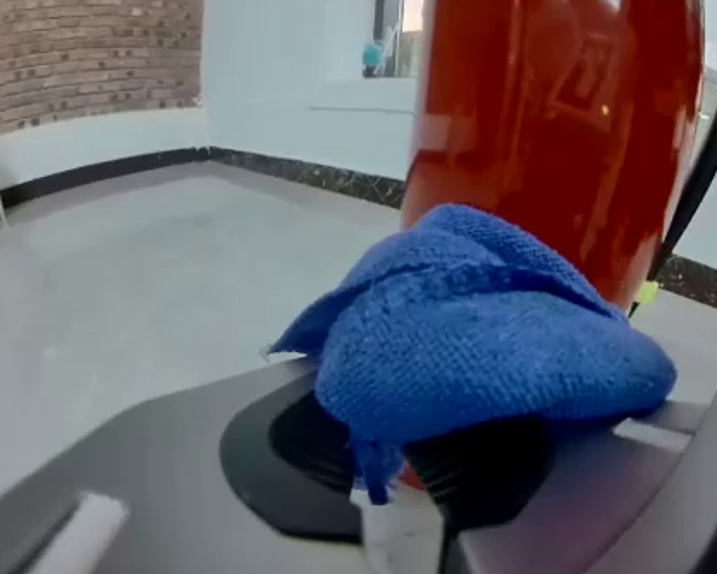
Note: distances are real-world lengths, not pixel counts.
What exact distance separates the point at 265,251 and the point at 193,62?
1.558m

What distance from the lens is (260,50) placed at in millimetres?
781

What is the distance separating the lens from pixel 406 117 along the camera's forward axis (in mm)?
599

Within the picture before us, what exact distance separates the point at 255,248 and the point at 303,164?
53.6 cm

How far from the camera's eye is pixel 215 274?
17.66 inches

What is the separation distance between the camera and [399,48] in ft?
2.564

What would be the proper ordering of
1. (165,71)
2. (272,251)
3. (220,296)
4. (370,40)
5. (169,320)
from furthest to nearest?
(165,71) → (370,40) → (272,251) → (220,296) → (169,320)

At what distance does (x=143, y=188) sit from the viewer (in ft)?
2.885

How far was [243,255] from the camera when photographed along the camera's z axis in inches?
19.92

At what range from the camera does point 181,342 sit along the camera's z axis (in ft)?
1.050

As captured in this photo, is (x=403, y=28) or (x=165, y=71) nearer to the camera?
(x=403, y=28)

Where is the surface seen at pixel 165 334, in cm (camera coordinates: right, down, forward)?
(-26.5, 7.7, 32.7)

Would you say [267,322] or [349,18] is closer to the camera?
[267,322]

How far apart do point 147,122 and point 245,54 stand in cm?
72.0

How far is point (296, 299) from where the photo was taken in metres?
0.410

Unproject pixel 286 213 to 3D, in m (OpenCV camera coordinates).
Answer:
(-0.206, -0.200, 0.698)

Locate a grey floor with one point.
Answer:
(50, 306)

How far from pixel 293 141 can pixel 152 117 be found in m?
1.003
